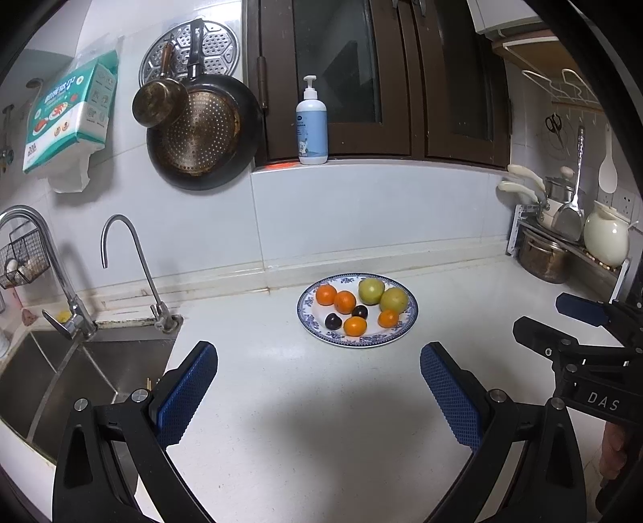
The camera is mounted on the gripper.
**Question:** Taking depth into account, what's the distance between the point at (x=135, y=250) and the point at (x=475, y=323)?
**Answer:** 0.716 meters

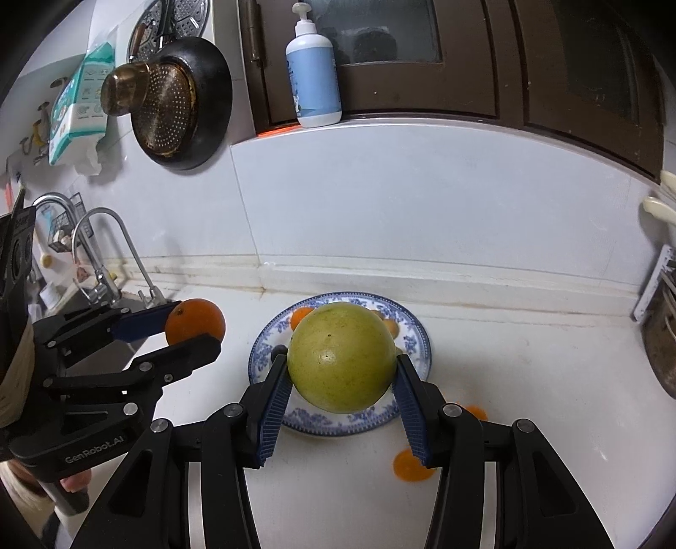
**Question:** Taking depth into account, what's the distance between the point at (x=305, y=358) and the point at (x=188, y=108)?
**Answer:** 0.347 meters

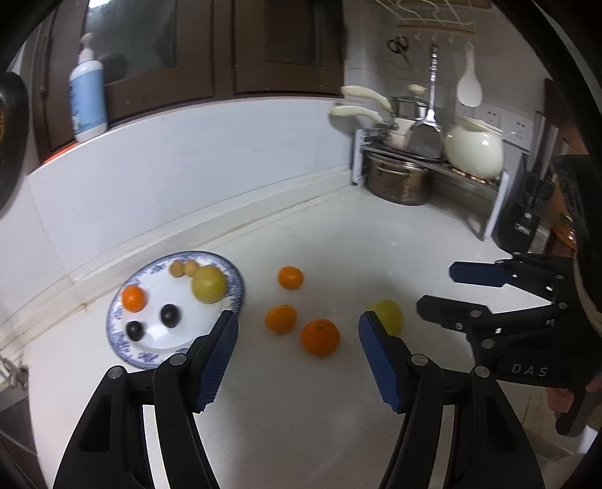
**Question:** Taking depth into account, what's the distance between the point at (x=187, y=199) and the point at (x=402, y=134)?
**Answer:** 0.494 meters

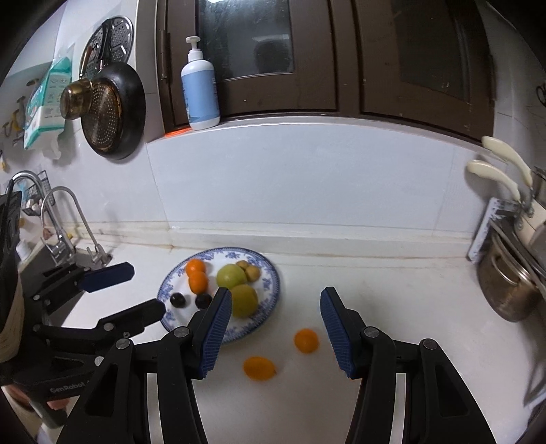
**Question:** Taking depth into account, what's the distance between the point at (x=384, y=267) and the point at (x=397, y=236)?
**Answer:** 0.065 meters

